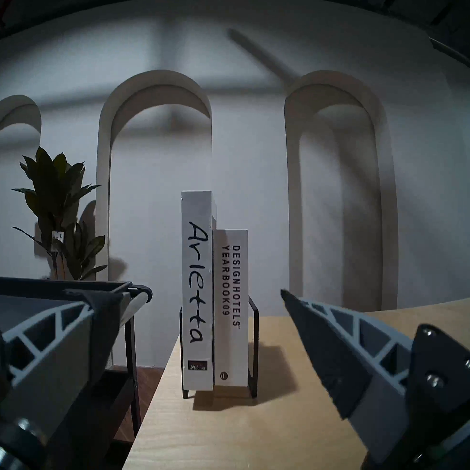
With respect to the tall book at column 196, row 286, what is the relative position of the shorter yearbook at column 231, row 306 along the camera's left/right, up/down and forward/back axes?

4.6 centimetres to the right, then 2.8 centimetres down, then 0.7 centimetres forward.

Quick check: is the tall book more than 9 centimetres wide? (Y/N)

N.

